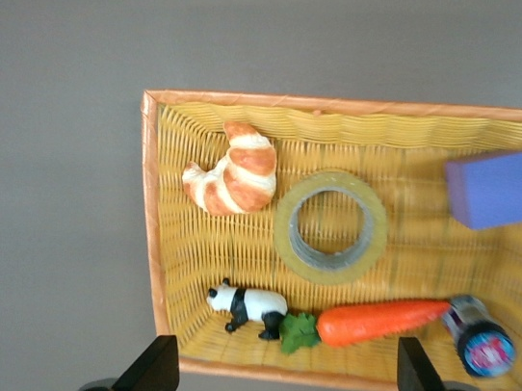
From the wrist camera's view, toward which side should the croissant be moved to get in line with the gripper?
right
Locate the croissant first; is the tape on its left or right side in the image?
right
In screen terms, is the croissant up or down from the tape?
up
